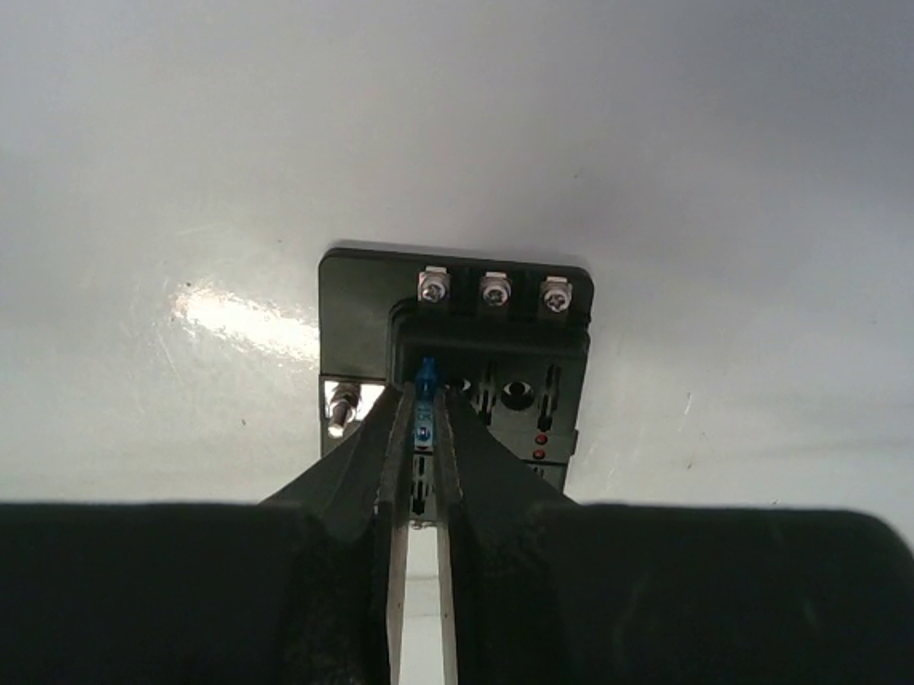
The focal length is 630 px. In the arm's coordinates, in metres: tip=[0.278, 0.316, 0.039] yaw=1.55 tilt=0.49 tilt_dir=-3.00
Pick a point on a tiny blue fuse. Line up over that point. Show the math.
Tiny blue fuse: at (428, 373)
Where the gripper would land: (413, 390)
Offset right in the image ≈ 0.004 m
Offset up in the image ≈ 0.004 m
Image right, in the arm's axes = (cos(yaw), sin(yaw)) = (cos(1.55), sin(1.55)) = (0.021, 1.000)
Image up, in the arm's axes = (-sin(yaw), cos(yaw)) = (-1.000, 0.021)
Move = offset right × image right + offset up × image up = 0.004 × (0.021, 1.000) + 0.004 × (-1.000, 0.021) = (-0.004, 0.004) m
Target = tip + move = (0.278, 0.316) + (-0.004, 0.004) = (0.274, 0.320) m
Length of the move = √((-0.004)² + 0.004²) = 0.006 m
Lined up already (within 0.02 m)? 0.006 < 0.02, so yes
